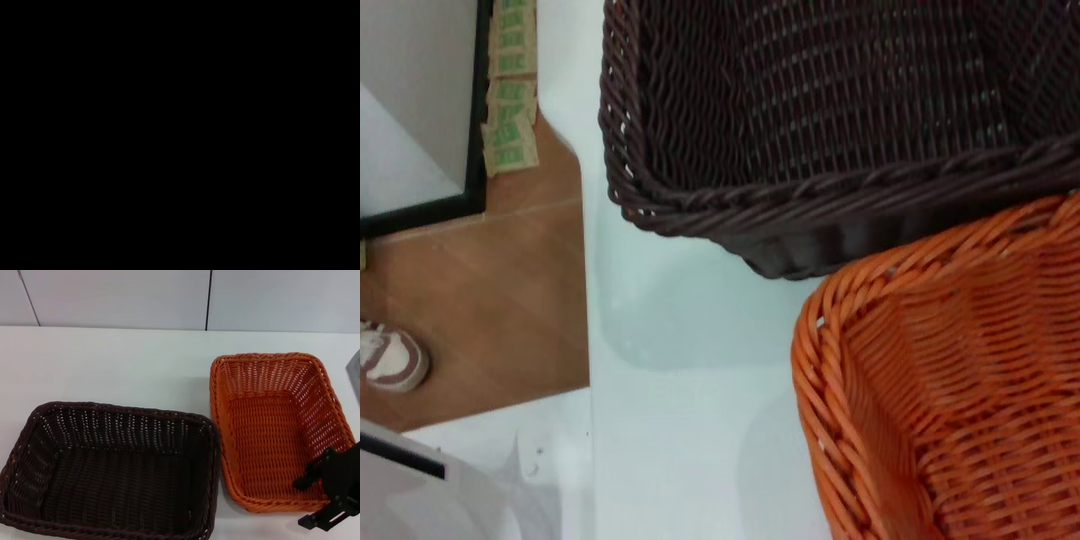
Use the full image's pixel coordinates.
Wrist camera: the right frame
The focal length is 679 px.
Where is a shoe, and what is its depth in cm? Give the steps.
Pixel: (388, 358)
Endpoints: (395, 328), (395, 391)
Apparent size = 391 - 328 = 63 px
True size ≈ 11.3 cm
Depth = focal length × true size / apparent size = 679 × 11.3 / 63 = 121.8 cm
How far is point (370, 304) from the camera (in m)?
1.33
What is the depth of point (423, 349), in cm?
124.8
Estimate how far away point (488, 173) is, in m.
1.38
